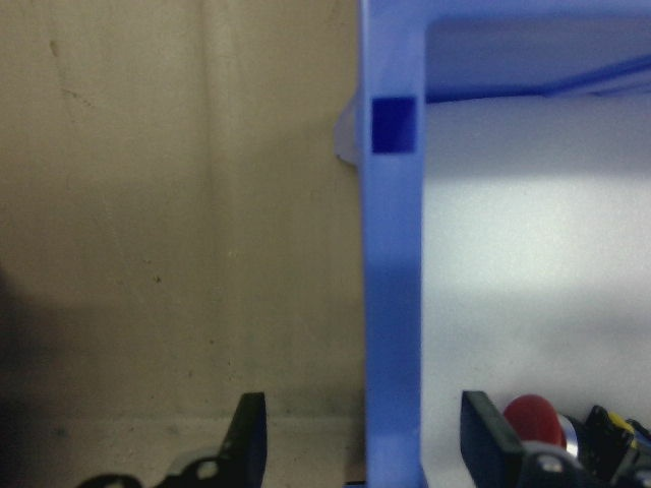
(1) Judging by depth only, is the point at 582,168 nearer to the viewer than the point at 27,470?
A: Yes B: No
Solution: A
(2) How far apart are the point at 27,470 and the point at 61,347 in real space, point to point?
A: 146 millimetres B: 75 millimetres
Solution: B
(3) How far does the camera sit from the point at 139,369?
A: 69 millimetres B: 128 millimetres C: 239 millimetres
Solution: C
(4) Checking: how far is the point at 485,324 from my camera right now?
A: 225 millimetres B: 453 millimetres C: 111 millimetres
Solution: A
(5) How far away does the point at 79,244 sit from the point where this was shot?
A: 579 millimetres B: 142 millimetres C: 362 millimetres D: 226 millimetres
Solution: D
(6) How far off is the point at 321,385 from whoever took this picture?
A: 399 millimetres B: 243 millimetres
Solution: B
